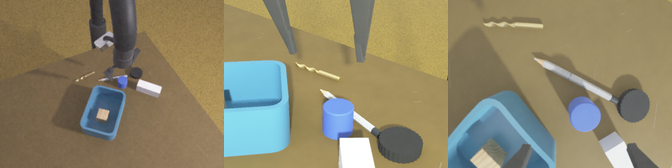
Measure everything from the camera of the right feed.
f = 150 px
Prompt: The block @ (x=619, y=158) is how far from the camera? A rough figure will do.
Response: 19cm.

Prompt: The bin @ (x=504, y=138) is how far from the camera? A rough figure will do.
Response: 23cm.

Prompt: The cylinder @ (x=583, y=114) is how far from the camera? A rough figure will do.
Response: 19cm.

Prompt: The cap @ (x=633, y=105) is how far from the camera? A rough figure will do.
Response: 21cm.

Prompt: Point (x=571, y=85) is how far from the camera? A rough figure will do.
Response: 22cm.

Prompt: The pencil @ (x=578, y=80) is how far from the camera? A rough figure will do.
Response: 21cm.

